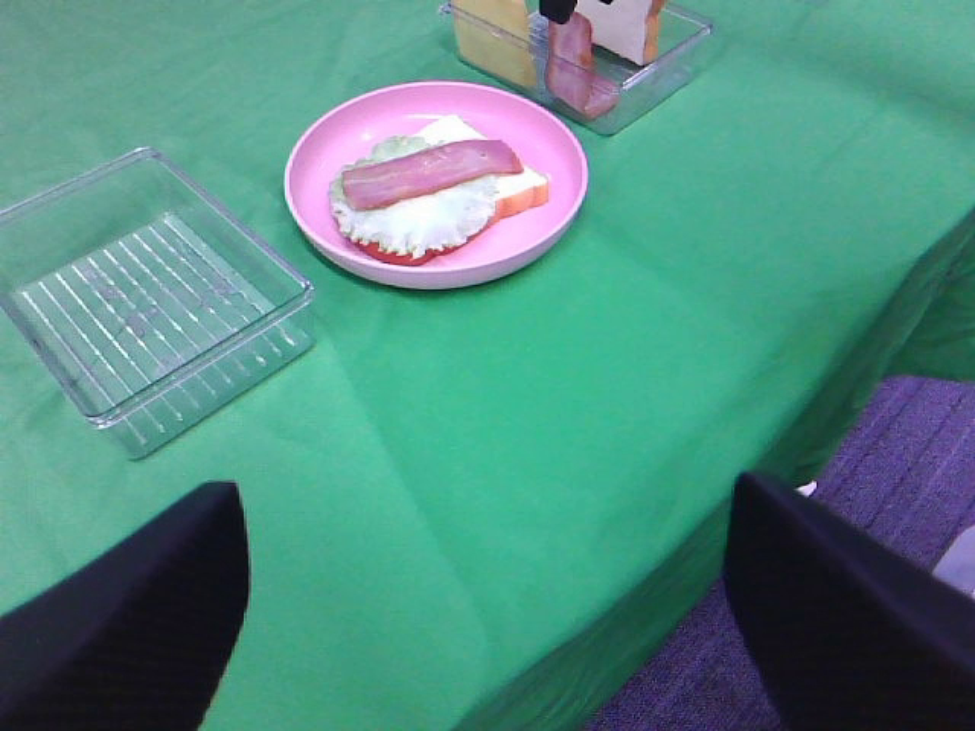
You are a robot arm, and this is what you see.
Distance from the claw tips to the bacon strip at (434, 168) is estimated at 0.427 metres.
